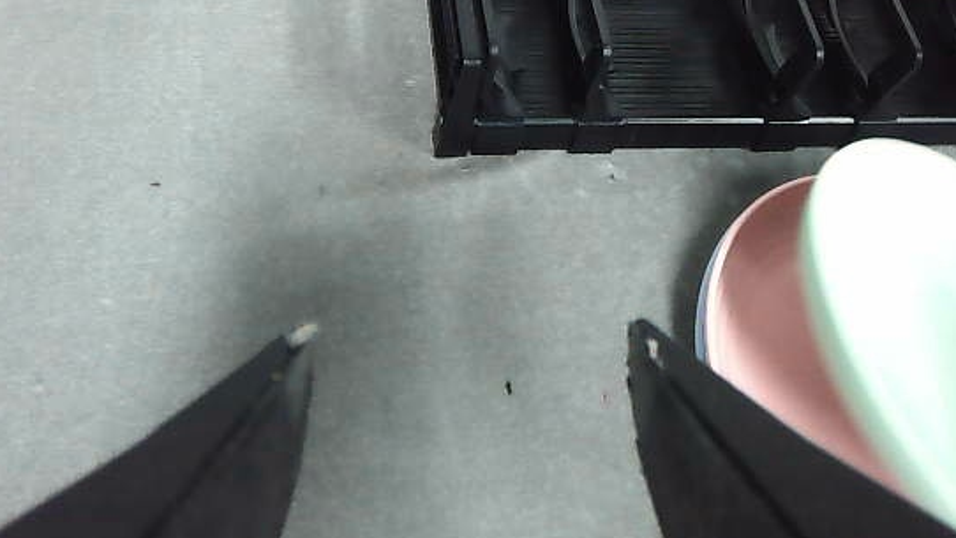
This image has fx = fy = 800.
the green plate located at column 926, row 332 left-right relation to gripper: right
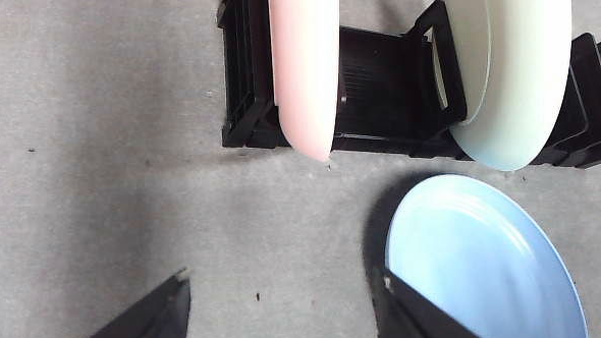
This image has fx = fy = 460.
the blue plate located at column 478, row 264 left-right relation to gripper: right
